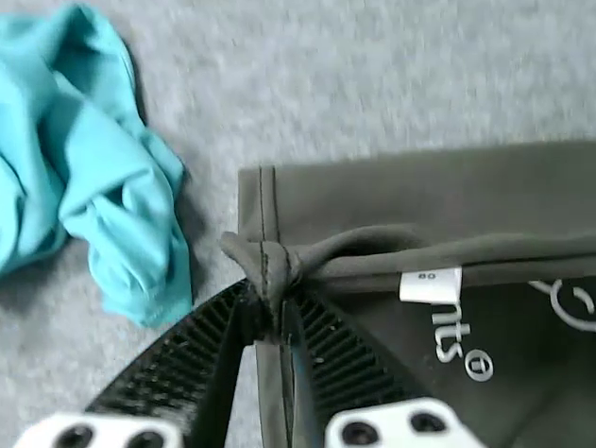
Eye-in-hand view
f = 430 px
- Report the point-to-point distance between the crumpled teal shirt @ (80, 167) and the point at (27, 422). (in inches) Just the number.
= 5.4
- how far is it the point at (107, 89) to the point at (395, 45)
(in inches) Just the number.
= 6.5
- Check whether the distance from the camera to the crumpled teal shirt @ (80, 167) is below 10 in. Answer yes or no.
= Yes.
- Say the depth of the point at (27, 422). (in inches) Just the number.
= 8.8
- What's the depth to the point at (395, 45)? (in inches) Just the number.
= 9.3
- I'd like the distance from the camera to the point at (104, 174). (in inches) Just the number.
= 8.0
